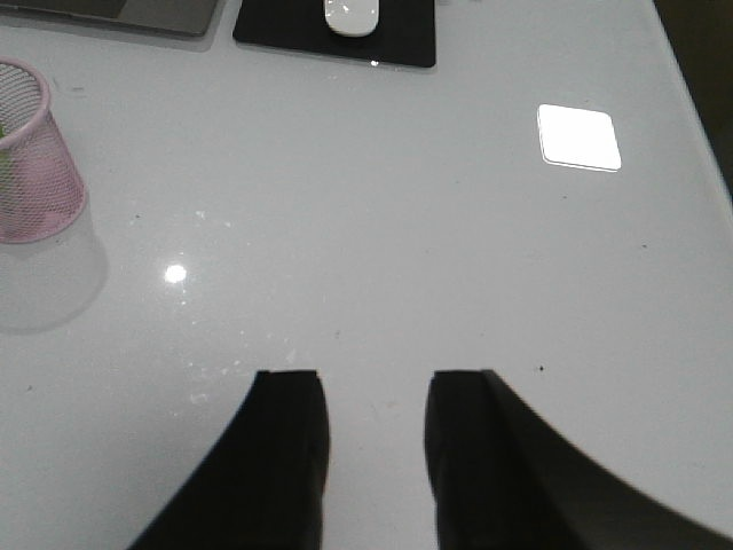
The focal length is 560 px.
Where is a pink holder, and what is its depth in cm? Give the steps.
Position in the image: (41, 188)
Edge pixels: (42, 77), (42, 237)
Span in the image = 237 - 77 = 160 px
Physical span ≈ 11.6 cm
Distance = focal length × physical span / span in the image = 560 × 11.6 / 160 = 40.6 cm
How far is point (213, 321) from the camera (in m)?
0.40
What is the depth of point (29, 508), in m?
0.33
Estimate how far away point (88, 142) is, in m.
0.48
